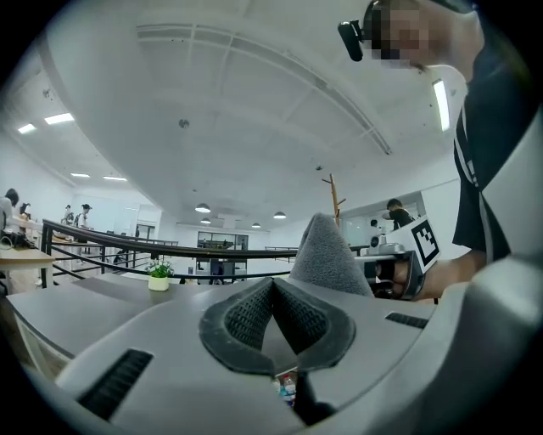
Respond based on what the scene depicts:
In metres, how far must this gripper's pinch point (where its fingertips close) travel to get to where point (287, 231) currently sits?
6.838

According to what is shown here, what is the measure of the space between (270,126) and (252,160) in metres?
1.362

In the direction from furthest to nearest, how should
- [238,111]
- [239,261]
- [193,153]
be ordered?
[239,261]
[193,153]
[238,111]

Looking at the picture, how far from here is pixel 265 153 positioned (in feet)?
11.602

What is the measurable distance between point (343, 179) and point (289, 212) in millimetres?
3115

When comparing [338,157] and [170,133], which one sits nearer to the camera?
[170,133]

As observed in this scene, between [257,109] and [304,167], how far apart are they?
2.461m

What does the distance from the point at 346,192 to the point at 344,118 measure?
2.426 m

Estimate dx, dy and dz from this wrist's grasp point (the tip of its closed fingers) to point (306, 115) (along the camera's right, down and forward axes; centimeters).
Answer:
(75.1, -221.1, 219.6)

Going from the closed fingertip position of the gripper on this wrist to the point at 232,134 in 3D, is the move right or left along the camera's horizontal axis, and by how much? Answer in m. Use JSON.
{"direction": "left", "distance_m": 0.974}

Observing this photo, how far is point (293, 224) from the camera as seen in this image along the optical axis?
6.540 m

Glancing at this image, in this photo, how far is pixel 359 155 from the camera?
324.3 centimetres

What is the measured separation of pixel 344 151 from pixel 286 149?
5.573 ft

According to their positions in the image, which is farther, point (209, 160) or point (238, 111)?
point (209, 160)

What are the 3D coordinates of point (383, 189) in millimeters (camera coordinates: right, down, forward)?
(3195, -727, 2966)

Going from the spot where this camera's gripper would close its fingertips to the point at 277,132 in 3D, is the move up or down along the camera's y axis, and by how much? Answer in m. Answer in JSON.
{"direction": "up", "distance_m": 2.063}

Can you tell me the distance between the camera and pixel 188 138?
106.77 inches

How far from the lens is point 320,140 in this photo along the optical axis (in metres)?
2.971

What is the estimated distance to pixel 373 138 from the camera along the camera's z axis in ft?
7.752

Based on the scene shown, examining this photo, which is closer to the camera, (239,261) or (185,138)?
(185,138)

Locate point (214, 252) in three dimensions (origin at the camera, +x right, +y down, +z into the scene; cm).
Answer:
(-48.1, 31.6, 100.9)

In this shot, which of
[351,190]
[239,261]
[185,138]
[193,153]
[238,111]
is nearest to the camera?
[238,111]

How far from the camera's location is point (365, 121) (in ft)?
6.446

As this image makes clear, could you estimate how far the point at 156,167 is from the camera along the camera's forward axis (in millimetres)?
2623

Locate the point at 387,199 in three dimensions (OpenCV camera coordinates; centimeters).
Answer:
(325.3, -45.0, 287.6)

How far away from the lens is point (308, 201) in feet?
17.821

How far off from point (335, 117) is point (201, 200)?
617.9 centimetres
